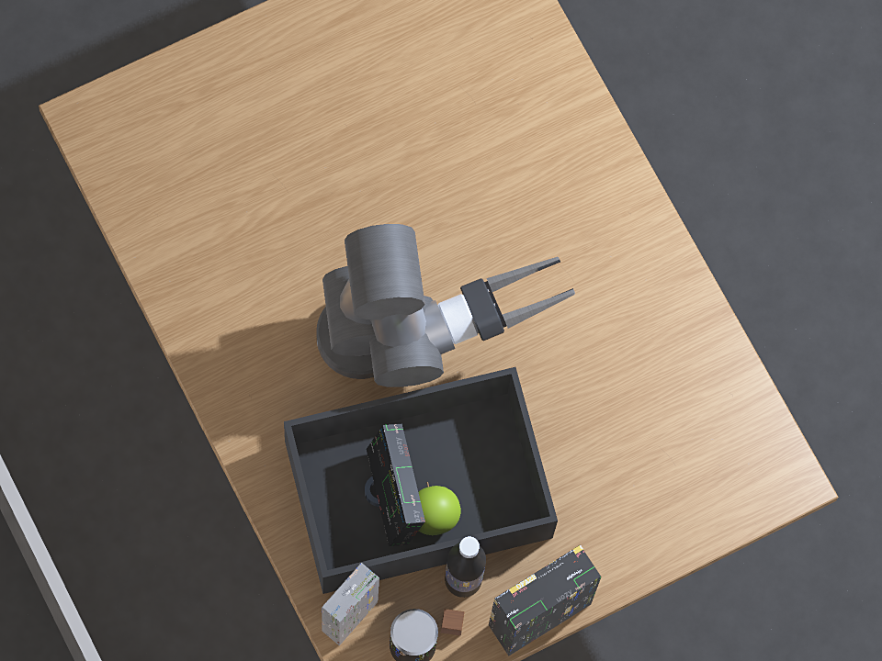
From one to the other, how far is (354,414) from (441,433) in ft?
0.563

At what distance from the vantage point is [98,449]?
228.51 inches

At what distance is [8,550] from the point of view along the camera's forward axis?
18.841 ft

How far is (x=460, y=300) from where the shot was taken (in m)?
4.957

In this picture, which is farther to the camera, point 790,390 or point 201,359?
point 790,390

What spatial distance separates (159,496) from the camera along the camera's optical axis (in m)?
5.782

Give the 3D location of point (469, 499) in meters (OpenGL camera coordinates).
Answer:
(0.047, -0.273, -5.081)

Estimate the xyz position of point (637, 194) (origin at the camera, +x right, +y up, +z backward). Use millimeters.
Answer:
(326, 227, -5247)

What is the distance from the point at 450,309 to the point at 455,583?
1.413 feet

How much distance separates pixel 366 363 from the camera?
5109mm

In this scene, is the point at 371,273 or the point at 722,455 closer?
the point at 371,273

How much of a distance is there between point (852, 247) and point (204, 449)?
1281 millimetres

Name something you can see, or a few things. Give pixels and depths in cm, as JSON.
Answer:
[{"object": "box", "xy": [395, 485], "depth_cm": 496.7}, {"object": "bottle", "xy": [465, 567], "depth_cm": 488.0}]

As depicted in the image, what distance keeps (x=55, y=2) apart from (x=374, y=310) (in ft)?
4.970

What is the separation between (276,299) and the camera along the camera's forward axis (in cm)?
517.2

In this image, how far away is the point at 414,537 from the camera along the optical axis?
5.060 meters

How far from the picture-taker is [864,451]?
19.199 ft

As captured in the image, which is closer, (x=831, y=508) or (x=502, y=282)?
(x=502, y=282)
